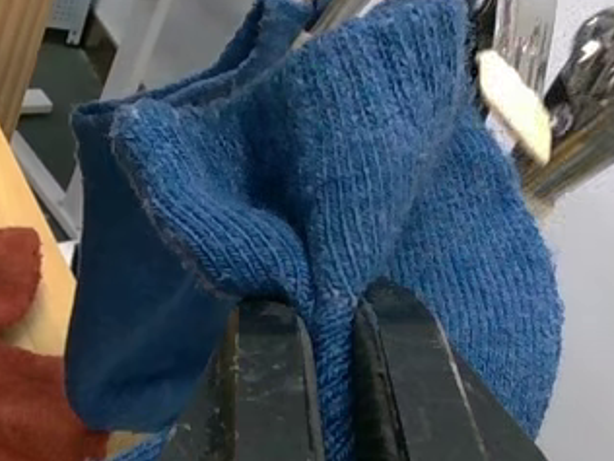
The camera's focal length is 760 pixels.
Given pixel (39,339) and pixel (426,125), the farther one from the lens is pixel (39,339).
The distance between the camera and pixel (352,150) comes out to 10.0 centimetres.
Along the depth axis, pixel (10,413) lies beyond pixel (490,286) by 16.5 centimetres.
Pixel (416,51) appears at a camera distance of 10.6 centimetres.
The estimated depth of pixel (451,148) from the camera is 11.9 centimetres.
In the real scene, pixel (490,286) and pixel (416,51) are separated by 3.6 centimetres, point to point.
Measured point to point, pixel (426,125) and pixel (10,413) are 23.0 centimetres apart.
